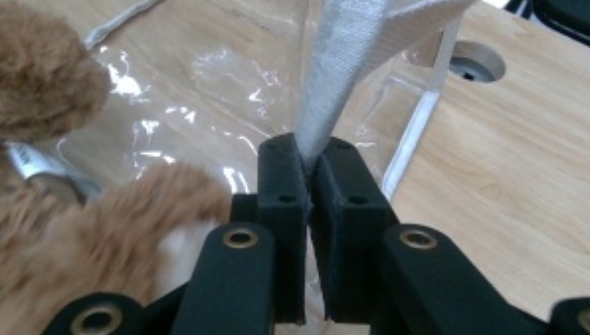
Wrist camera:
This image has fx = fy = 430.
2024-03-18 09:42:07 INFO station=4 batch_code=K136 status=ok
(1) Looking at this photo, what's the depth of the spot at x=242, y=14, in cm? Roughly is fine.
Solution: 36
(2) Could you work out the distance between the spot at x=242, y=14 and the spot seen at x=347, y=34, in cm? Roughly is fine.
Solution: 29
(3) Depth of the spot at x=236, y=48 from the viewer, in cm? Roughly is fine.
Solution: 33
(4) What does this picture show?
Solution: A black gripper pinches the whitish fabric edge of a clear plastic item over a light wooden table, with fuzzy brown plush material at the left.
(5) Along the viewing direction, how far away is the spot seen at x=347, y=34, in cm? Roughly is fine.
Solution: 9
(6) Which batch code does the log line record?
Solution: K136
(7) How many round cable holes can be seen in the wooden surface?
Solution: One
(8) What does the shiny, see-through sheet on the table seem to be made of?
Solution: Clear plastic
